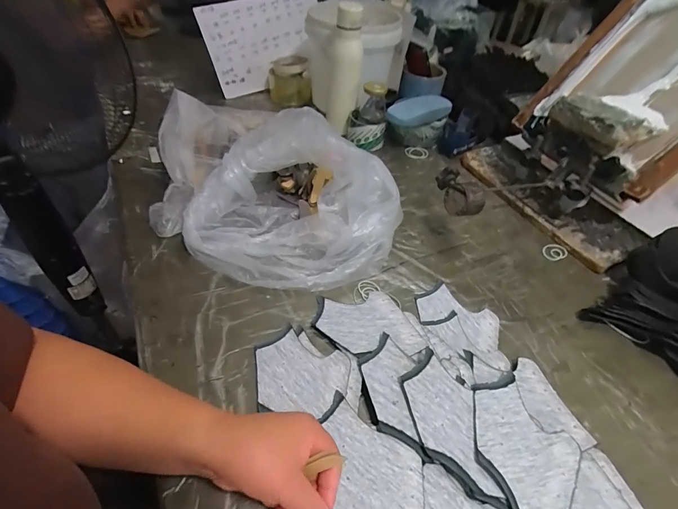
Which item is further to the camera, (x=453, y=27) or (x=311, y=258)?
(x=453, y=27)

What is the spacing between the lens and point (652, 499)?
342 mm

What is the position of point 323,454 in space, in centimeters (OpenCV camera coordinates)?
(-1.3, 16.5, 29.2)

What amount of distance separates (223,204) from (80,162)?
83.0cm

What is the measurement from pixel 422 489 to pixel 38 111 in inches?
46.42

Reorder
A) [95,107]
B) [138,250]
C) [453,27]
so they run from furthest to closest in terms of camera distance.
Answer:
[453,27], [95,107], [138,250]

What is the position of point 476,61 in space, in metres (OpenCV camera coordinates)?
(0.437, -0.614, 1.131)

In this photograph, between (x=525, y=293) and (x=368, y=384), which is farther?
(x=525, y=293)

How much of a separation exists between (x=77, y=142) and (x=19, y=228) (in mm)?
578

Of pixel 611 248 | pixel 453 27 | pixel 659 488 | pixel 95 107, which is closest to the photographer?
pixel 659 488

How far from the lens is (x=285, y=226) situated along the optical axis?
0.55m

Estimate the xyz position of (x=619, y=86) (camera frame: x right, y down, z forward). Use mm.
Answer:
(475, -285, 601)

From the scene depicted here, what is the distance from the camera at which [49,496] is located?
0.20 m

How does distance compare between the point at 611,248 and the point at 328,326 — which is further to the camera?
the point at 611,248

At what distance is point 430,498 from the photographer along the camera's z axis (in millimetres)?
326

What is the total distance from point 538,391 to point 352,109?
617mm

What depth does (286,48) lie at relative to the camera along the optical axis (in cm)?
90.2

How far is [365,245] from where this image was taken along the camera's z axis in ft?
1.66

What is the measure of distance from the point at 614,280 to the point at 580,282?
5.2 centimetres

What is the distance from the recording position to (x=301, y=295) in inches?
19.06

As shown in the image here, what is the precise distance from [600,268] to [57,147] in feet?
4.41

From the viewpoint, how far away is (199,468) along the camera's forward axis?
0.28 m

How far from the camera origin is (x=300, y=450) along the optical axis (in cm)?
28.7
